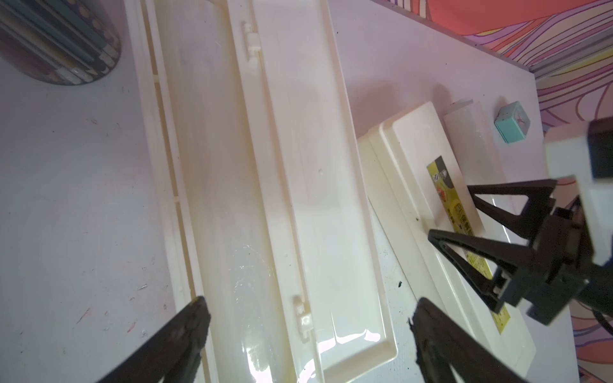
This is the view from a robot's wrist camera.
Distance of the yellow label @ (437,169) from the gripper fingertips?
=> Approx. 22.3 cm.
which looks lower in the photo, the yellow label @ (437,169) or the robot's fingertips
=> The robot's fingertips.
